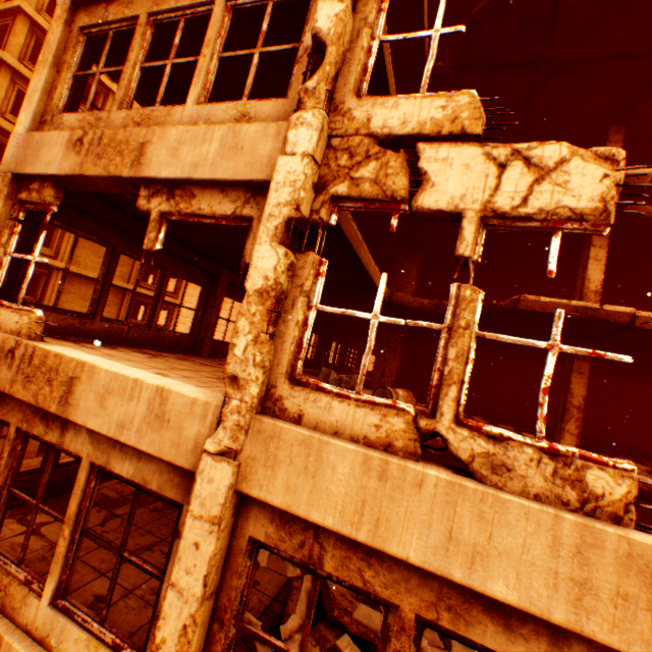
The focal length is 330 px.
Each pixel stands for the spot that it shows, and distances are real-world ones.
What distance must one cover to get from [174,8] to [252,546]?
6.83 meters

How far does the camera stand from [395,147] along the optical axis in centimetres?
332

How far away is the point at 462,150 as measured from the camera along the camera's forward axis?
116 inches

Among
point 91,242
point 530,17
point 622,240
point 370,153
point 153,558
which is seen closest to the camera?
point 370,153

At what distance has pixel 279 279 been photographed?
3.11m

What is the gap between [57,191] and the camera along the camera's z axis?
4.83 m

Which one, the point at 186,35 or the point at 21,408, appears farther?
the point at 186,35

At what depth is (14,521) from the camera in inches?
211

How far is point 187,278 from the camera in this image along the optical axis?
28.4 feet

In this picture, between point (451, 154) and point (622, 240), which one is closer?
point (451, 154)

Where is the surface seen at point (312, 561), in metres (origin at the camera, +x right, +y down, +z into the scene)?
(-0.12, 1.99, 2.76)

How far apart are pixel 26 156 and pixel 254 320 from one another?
4889 mm

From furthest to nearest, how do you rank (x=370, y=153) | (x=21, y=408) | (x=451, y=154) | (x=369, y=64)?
(x=21, y=408) > (x=369, y=64) > (x=370, y=153) > (x=451, y=154)

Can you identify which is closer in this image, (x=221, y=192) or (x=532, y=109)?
(x=221, y=192)

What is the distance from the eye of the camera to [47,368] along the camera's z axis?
13.1 feet

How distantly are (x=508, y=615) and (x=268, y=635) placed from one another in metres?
2.00

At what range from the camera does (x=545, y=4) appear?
664 cm

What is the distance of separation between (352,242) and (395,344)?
7675 millimetres

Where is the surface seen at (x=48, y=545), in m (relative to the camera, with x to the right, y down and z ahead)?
(-4.25, 3.36, 4.99)

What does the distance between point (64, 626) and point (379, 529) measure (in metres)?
3.66

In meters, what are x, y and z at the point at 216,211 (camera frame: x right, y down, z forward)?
(-1.26, -1.32, 3.74)

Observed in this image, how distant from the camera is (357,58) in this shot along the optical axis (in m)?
3.46

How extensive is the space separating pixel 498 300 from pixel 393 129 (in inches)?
601
